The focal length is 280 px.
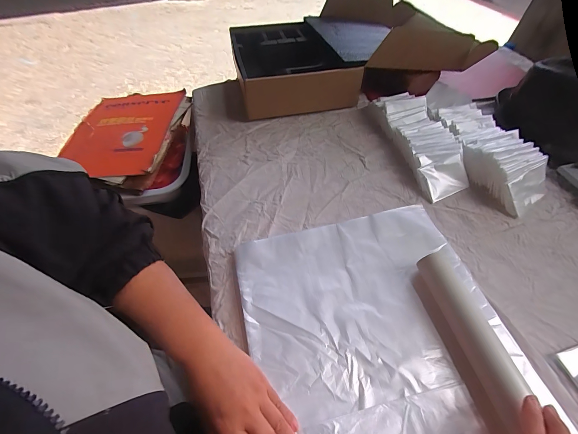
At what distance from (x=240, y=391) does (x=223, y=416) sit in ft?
0.08

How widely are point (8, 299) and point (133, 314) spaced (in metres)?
0.13

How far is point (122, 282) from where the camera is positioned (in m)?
0.29

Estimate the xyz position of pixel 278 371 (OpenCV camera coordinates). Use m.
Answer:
(-0.012, 0.176, 0.317)

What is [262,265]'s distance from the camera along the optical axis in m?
0.40

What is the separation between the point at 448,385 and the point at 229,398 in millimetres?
237

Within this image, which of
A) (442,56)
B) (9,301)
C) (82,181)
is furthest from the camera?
(442,56)

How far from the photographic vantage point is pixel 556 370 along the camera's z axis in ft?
1.07

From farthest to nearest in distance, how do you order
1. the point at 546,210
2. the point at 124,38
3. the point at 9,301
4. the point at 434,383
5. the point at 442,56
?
the point at 124,38 → the point at 442,56 → the point at 546,210 → the point at 434,383 → the point at 9,301

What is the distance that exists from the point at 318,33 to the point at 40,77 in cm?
197.9

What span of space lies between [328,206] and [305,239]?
0.261 feet

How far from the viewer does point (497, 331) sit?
34.0 cm

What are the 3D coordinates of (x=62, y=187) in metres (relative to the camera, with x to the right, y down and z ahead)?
(-0.195, -0.025, 0.239)

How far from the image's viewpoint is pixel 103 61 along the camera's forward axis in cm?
180.3

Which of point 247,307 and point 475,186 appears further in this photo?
point 475,186

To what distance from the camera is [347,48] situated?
0.63 m

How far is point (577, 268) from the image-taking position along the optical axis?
0.40 m

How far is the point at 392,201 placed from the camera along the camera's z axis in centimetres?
48.1

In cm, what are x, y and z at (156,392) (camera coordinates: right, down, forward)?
(-9.8, 13.0, 20.6)

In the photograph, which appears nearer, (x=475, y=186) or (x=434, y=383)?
(x=434, y=383)

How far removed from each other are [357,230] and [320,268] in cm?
8.7

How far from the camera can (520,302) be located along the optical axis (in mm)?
379

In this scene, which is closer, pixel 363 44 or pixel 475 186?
pixel 475 186
